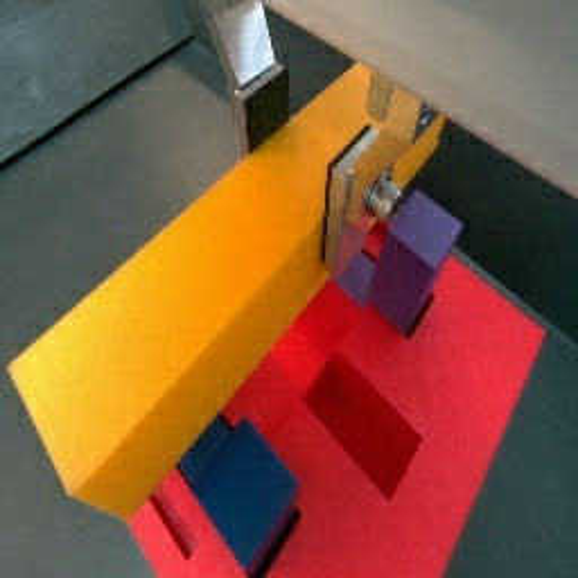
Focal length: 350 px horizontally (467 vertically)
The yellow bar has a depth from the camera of 3.7 inches.
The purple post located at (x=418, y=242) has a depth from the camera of 7.2 inches.
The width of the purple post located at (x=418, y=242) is 1.2 inches.
